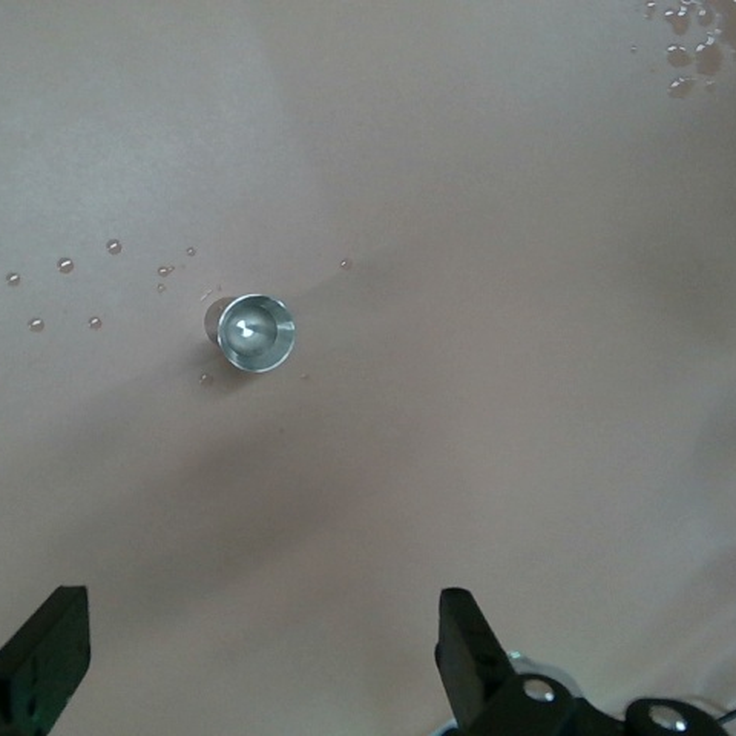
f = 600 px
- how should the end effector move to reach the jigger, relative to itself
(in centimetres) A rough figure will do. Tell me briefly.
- About 2 cm left, 7 cm up and 21 cm forward.
